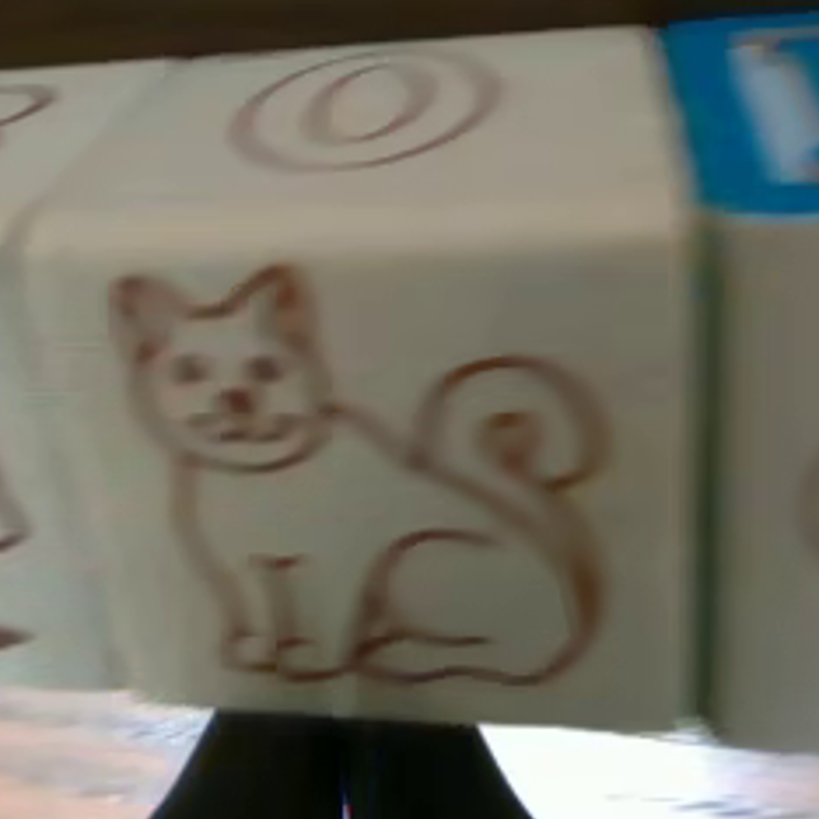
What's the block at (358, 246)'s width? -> ~2.8 centimetres
